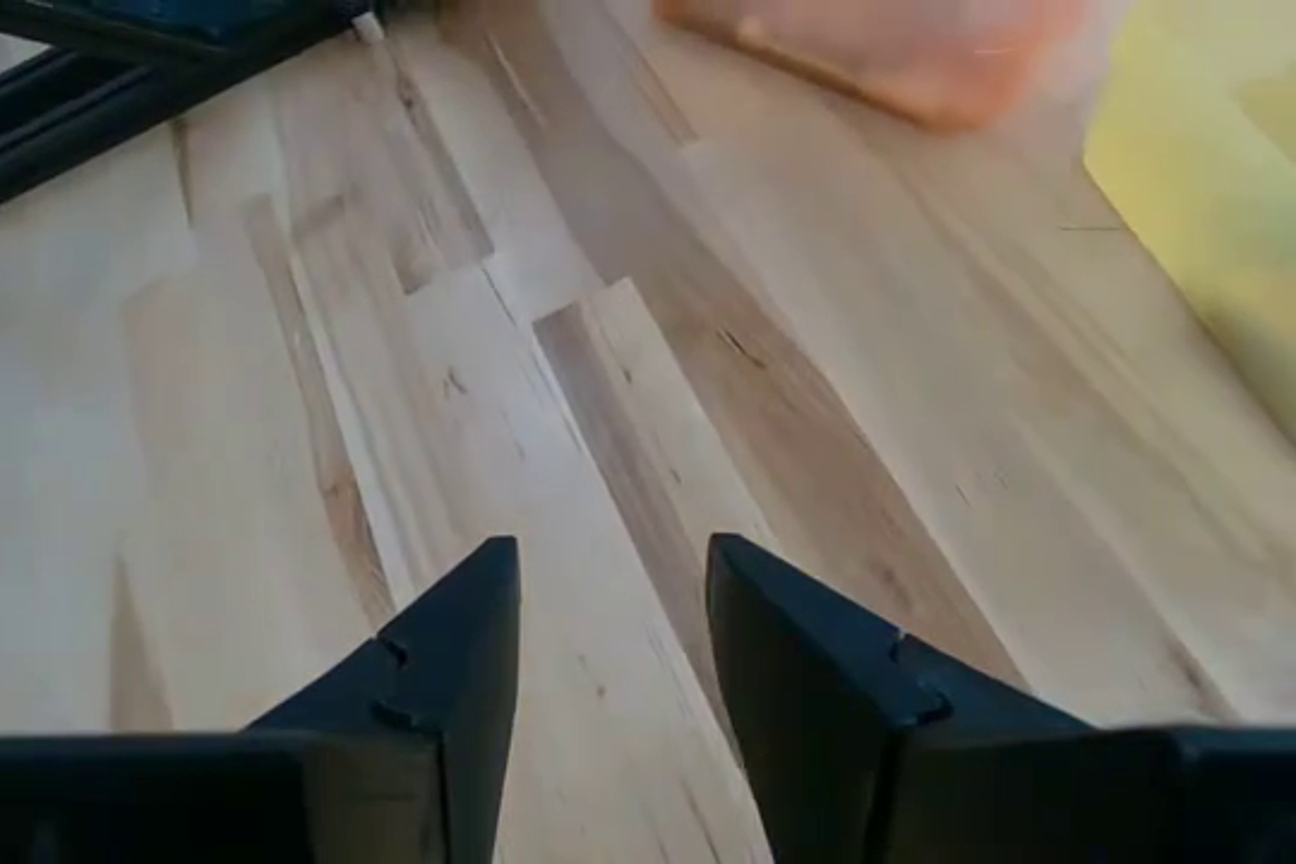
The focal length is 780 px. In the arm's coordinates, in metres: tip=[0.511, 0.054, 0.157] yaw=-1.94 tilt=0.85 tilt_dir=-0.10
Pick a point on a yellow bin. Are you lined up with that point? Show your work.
Yellow bin: pixel (1196, 128)
Going straight down, the gripper lands at: (725, 701)
Offset right in the picture ≈ 0.154 m
Offset up in the picture ≈ 0.148 m
Picture right, in the arm's axes = (cos(yaw), sin(yaw)) = (cos(-1.94), sin(-1.94)) = (-0.361, -0.933)
Picture up, in the arm's axes = (-sin(yaw), cos(yaw)) = (0.933, -0.361)
Move = offset right × picture right + offset up × picture up = 0.154 × (-0.361, -0.933) + 0.148 × (0.933, -0.361) = (0.082, -0.197) m
Goal = tip + move = (0.511, 0.054) + (0.082, -0.197) = (0.593, -0.143) m
Length of the move = √(0.082² + (-0.197)²) = 0.213 m
Lined up (within 0.02 m)? 0.213 ≥ 0.02, so no
